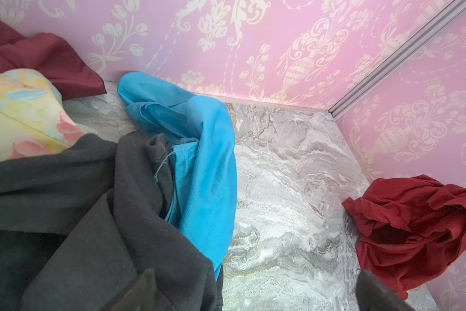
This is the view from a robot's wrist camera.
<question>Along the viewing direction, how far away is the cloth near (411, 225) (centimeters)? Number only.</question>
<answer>46.6</answer>
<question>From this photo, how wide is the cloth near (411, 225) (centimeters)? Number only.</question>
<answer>25.7</answer>
